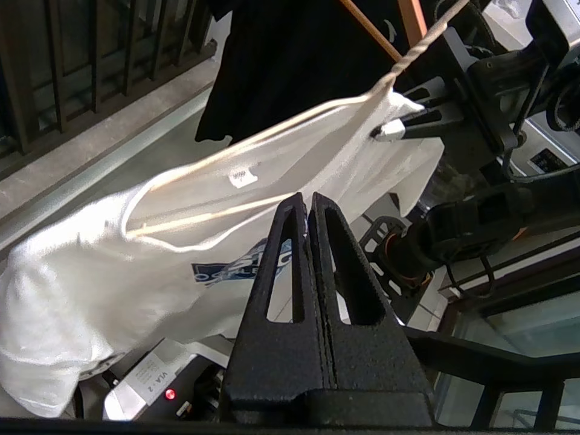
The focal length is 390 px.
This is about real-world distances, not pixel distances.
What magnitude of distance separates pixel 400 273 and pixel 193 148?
102.5cm

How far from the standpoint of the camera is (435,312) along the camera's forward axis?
166.7 cm

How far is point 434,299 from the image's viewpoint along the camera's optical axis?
5.602 ft

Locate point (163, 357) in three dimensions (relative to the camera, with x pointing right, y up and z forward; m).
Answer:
(-0.335, -0.370, 1.015)

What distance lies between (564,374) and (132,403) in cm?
96.1

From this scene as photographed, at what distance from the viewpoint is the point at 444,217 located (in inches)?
22.62

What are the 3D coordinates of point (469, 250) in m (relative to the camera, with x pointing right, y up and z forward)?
(0.256, -0.047, 0.570)

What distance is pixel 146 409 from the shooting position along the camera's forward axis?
0.951m

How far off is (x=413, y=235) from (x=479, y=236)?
123 mm

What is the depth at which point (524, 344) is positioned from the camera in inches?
64.20

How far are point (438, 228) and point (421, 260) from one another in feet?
0.240

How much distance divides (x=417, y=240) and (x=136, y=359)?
784 millimetres

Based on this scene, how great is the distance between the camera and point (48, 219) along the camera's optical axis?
111.7 centimetres

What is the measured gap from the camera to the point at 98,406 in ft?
3.212

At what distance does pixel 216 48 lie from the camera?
151.3 cm

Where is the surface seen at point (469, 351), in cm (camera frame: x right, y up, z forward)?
(14.2, -10.7, 31.6)

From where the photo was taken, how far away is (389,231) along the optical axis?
0.705 meters
